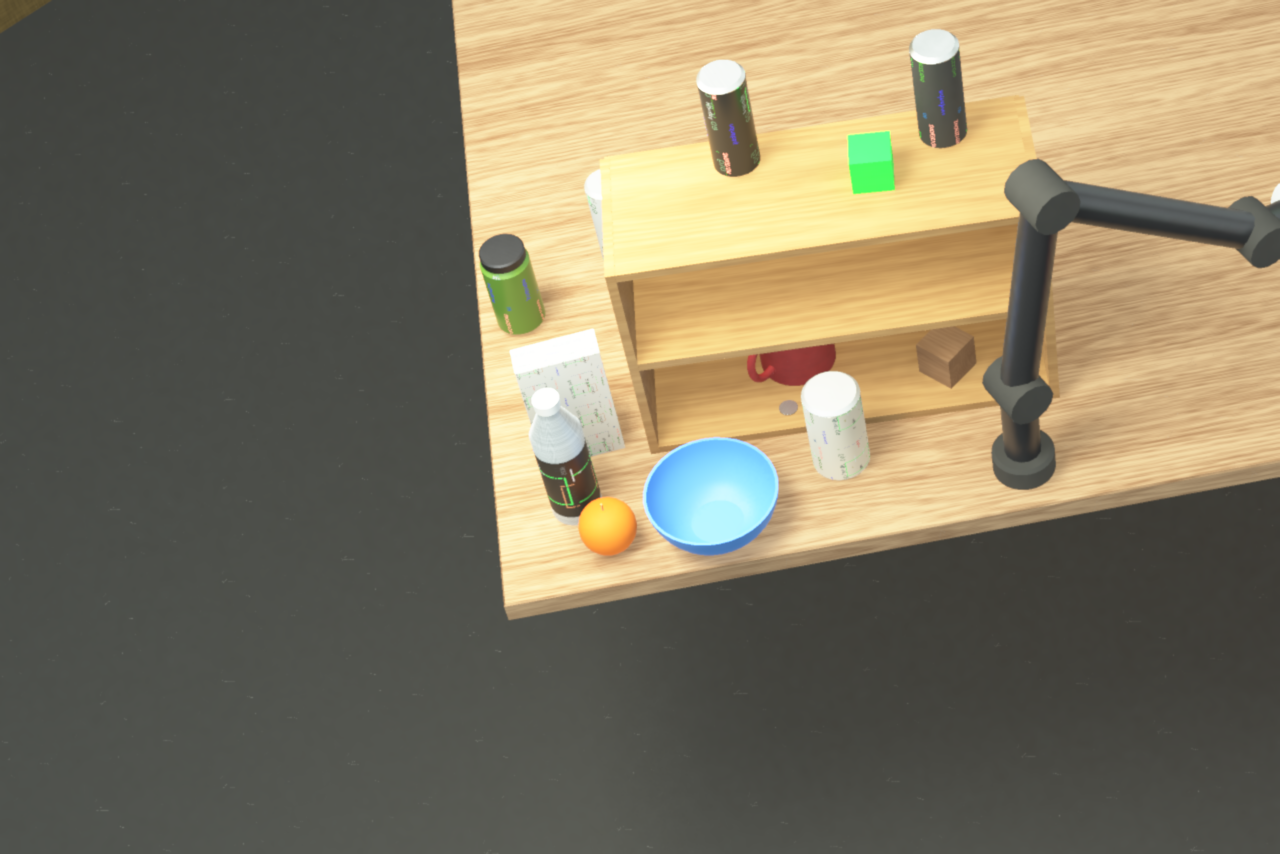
The vector from the block at (946, 355) to the cube at (871, 162) has a length of 30 cm.
The vector from the surface at (212, 534) to the surface at (198, 448) has a length of 19 cm.
The vector from the bowl at (711, 495) to the can at (938, 88) has a length of 54 cm.
The vector from the surface at (202, 745) to the surface at (1146, 62) has a length of 171 cm.
The vector from the surface at (1206, 606) to the surface at (594, 373) has a length of 122 cm.
